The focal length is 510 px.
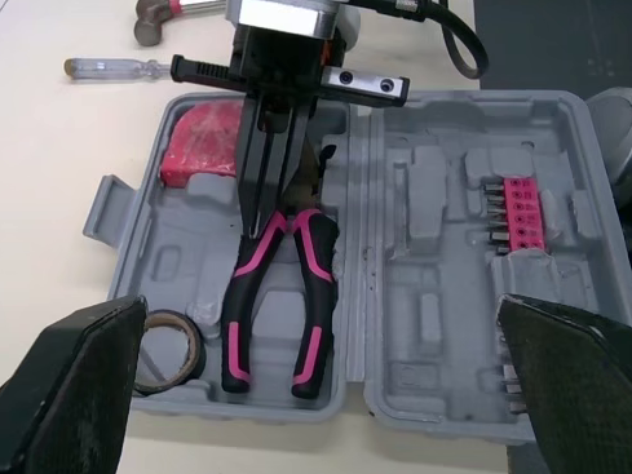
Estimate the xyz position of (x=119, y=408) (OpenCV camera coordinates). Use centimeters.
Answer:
(-3.2, 2.8, 7.9)

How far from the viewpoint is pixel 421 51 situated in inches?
14.13

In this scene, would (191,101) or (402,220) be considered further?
(191,101)

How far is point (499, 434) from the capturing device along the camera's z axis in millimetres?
204

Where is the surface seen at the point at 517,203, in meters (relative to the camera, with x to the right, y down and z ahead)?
(0.102, -0.017, 0.264)

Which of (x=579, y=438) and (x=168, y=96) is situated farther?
(x=168, y=96)

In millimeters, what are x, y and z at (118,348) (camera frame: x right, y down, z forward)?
(-33, 18, 81)

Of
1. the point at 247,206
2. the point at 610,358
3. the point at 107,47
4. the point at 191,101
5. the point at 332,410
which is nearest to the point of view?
the point at 610,358

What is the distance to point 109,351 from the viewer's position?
3.01 inches

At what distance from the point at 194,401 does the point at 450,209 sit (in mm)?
163

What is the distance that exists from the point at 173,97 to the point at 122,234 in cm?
13.0

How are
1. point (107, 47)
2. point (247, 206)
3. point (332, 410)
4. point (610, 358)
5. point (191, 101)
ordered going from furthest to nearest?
point (107, 47) > point (191, 101) > point (247, 206) > point (332, 410) > point (610, 358)

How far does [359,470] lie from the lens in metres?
0.213

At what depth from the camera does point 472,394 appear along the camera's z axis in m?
0.226

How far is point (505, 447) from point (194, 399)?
5.37 inches

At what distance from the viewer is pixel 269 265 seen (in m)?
0.264

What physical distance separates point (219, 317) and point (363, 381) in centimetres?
7.6

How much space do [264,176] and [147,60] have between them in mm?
196

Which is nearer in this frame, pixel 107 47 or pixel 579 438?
pixel 579 438

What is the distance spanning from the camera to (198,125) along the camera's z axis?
30.6cm

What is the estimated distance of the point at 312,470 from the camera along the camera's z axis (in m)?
0.214

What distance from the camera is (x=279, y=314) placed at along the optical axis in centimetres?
24.8

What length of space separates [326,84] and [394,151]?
7.9 centimetres
